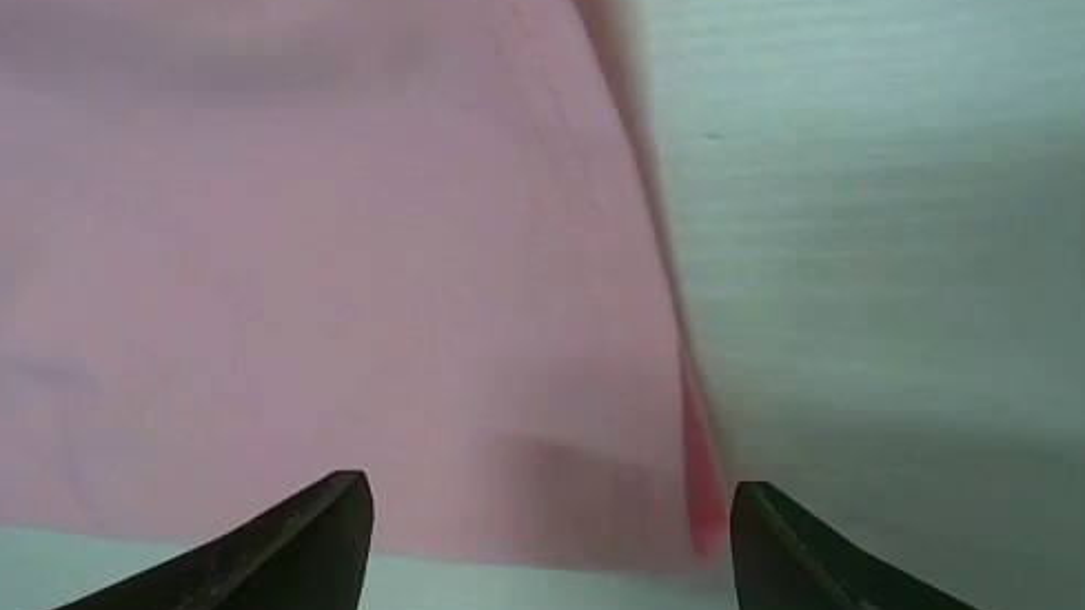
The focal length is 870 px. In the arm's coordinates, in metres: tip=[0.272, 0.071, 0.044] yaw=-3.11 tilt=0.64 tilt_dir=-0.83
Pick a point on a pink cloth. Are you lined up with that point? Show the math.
Pink cloth: pixel (260, 202)
Going straight down, the gripper lands at: (623, 430)
Offset right in the image ≈ -0.088 m
Offset up in the image ≈ 0.039 m
Image right, in the arm's axes = (cos(yaw), sin(yaw)) = (cos(-3.11), sin(-3.11)) = (-1.000, -0.032)
Image up, in the arm's axes = (-sin(yaw), cos(yaw)) = (0.032, -1.000)
Move = offset right × image right + offset up × image up = -0.088 × (-1.000, -0.032) + 0.039 × (0.032, -1.000) = (0.089, -0.036) m
Target = tip + move = (0.272, 0.071) + (0.089, -0.036) = (0.361, 0.035) m
Length of the move = √(0.089² + (-0.036)²) = 0.096 m
Lined up (within 0.02 m)? 0.096 ≥ 0.02, so no
